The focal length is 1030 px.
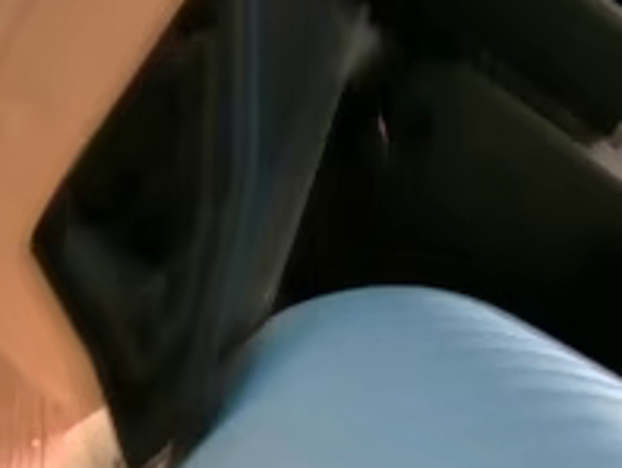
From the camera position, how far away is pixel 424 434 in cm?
7.7

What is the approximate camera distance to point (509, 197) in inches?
6.72

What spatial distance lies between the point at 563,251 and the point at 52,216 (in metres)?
0.081

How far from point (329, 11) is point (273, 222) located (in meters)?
0.043

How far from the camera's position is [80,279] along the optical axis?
0.470ft

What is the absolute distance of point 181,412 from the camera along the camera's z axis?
11.2 cm

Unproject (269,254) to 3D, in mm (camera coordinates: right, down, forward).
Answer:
(-5, 3, 125)

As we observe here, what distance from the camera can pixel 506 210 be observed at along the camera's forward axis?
0.171 meters

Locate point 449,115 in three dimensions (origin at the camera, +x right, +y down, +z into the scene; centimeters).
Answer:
(2.0, -1.7, 16.6)

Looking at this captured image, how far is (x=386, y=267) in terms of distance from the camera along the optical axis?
6.84 inches

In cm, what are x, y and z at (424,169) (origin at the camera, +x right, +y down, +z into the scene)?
(1.7, -1.0, 17.0)

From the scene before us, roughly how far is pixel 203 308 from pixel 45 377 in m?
0.910

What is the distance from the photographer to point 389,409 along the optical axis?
83 mm

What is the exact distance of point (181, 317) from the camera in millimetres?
117

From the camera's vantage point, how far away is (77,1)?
83.2cm
